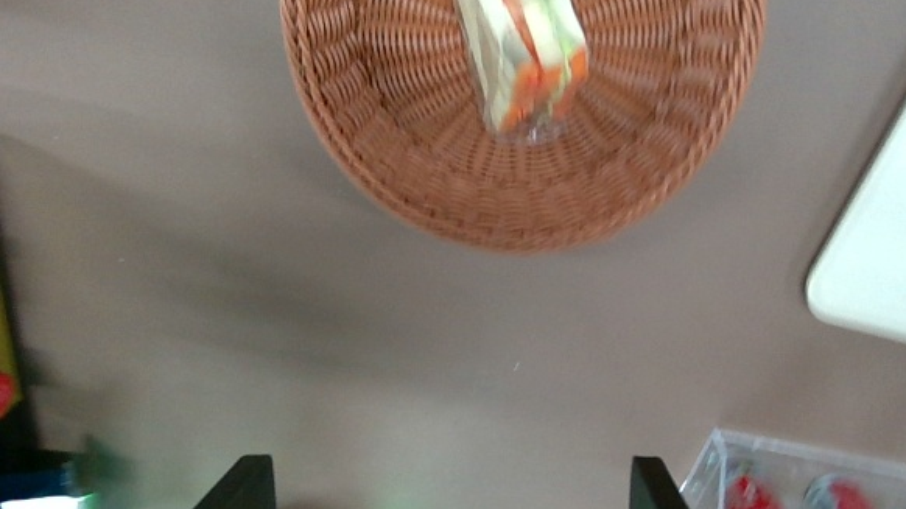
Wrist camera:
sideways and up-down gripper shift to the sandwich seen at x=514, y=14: right 0.019 meters, then up 0.157 meters
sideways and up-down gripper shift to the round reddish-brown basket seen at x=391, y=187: left 0.063 meters, then up 0.067 meters
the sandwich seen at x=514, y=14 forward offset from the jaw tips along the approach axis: 0.174 meters
